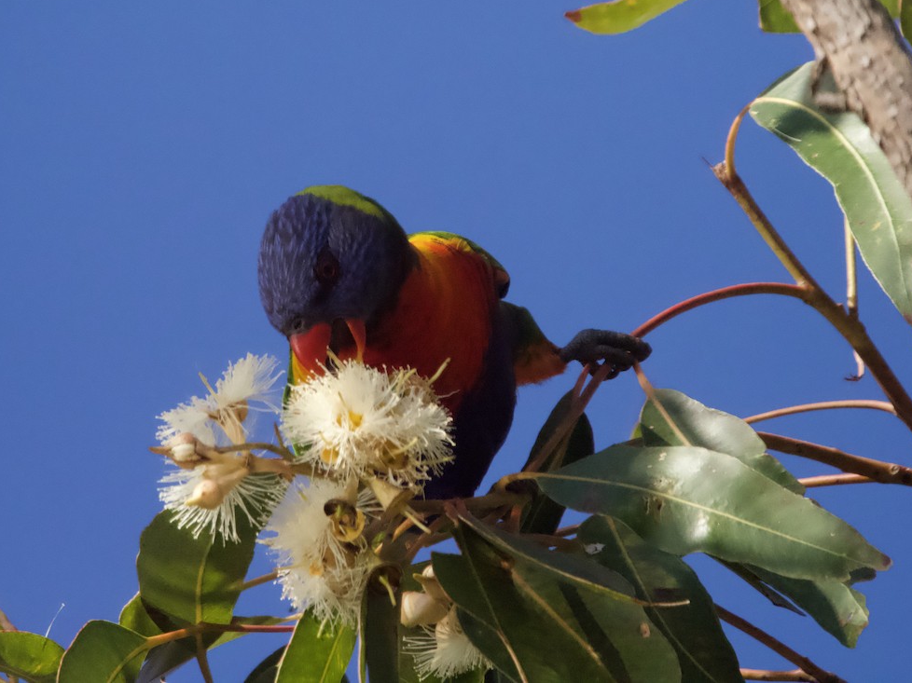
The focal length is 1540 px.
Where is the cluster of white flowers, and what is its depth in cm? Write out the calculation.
Location: (210, 455)
Edges: (203, 531), (243, 357)
Size in the image = √((243 - 203)² + (531 - 357)²) = 179 px
True size ≈ 4.6 cm
Distance from the camera = focal length · true size / size in the image = 1540 · 4.6 / 179 = 39.6 cm
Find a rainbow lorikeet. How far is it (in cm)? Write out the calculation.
Location: (412, 316)
Edges: (265, 229), (617, 370)
Size in the image = √((617 - 265)² + (370 - 229)²) = 379 px
True size ≈ 13.6 cm
Distance from the camera = focal length · true size / size in the image = 1540 · 13.6 / 379 = 55.3 cm
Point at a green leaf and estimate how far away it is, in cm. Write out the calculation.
Location: (711, 509)
Edges: (540, 475), (889, 559)
Size in the image = √((889 - 540)² + (559 - 475)²) = 359 px
True size ≈ 9.5 cm
Distance from the camera = focal length · true size / size in the image = 1540 · 9.5 / 359 = 40.8 cm
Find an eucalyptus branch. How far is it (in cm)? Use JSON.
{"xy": [834, 314], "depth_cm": 49.7}
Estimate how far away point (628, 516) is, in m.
0.414
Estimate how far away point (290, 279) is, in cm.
52.2
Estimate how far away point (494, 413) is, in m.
0.580
